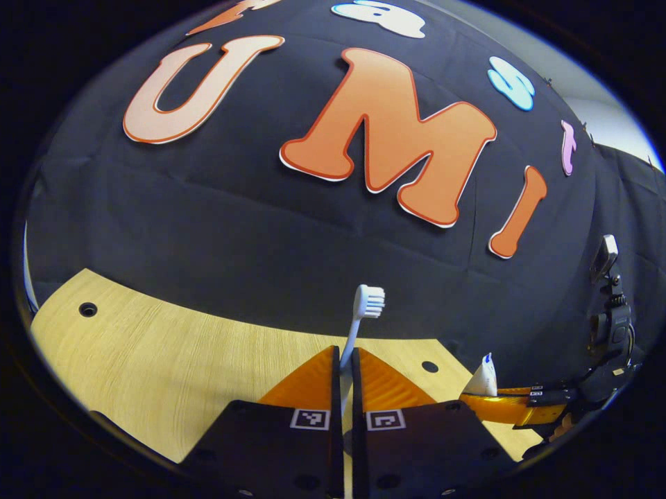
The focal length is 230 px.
depth at the brush @ (365, 310): 5.2 in
the spot at pixel (234, 124) or the spot at pixel (439, 396) farther away: the spot at pixel (439, 396)
the spot at pixel (474, 259) camera range: 19.1 in
the spot at pixel (284, 141) depth: 13.3 in
3D distance between the brush @ (365, 310) and the spot at pixel (474, 259): 19.4 in
the spot at pixel (234, 124) distance from the spot at pixel (305, 286): 15.5 in
